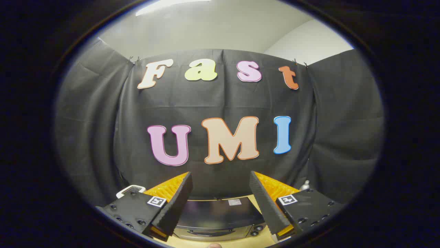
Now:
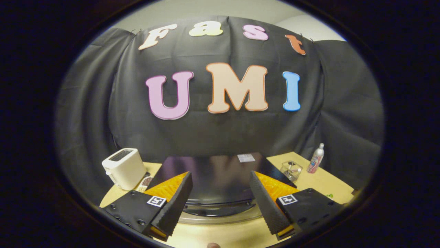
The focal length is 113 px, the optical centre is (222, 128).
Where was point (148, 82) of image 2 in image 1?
[149, 129]
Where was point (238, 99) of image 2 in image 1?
[231, 151]
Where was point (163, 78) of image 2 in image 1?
[163, 128]
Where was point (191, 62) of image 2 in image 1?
[188, 114]
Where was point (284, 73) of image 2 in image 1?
[275, 118]
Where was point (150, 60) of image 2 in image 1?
[149, 105]
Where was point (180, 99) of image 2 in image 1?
[180, 150]
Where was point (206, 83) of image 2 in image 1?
[203, 137]
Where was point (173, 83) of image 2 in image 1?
[173, 135]
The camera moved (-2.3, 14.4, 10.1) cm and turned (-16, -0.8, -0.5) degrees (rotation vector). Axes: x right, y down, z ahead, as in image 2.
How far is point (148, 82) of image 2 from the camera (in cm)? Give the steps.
Match in image 1: (149, 129)
Lens distortion: too large to triangulate
Estimated depth: about 49.9 cm
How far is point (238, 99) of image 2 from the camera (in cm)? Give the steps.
Match in image 1: (231, 151)
Lens distortion: too large to triangulate
Estimated depth: about 60.5 cm
